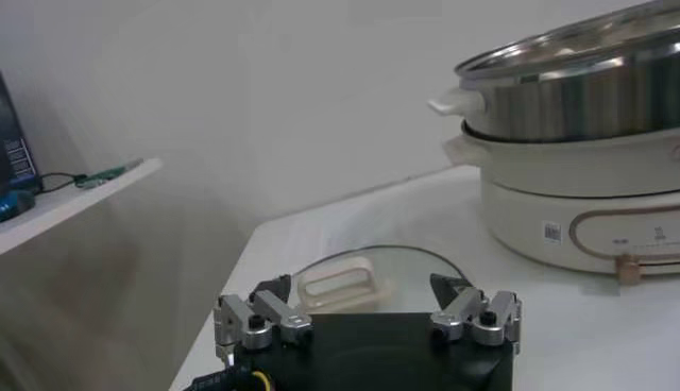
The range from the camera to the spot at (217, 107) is 715 mm.
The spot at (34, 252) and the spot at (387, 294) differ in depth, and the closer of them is the spot at (387, 294).
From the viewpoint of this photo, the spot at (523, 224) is 376 mm away.
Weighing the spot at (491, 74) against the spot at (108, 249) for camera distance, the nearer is the spot at (491, 74).
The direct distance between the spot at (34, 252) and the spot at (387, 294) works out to 925 mm.
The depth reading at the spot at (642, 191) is 293 mm.
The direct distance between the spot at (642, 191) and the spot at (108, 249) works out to 984 mm.
